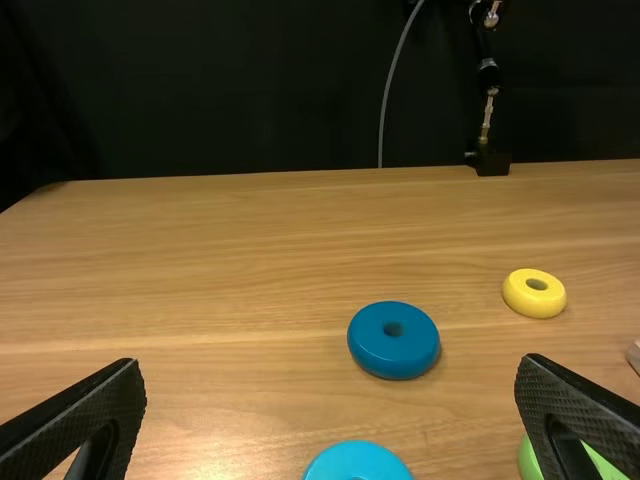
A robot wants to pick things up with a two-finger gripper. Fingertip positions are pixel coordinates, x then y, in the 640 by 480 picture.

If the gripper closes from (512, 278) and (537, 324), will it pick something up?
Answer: Yes

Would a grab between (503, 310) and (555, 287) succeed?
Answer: Yes

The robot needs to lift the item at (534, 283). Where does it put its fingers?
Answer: [[489, 286], [578, 314]]

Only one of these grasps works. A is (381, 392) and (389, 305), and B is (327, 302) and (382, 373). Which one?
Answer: A

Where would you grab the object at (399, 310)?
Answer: [[334, 337], [453, 353]]

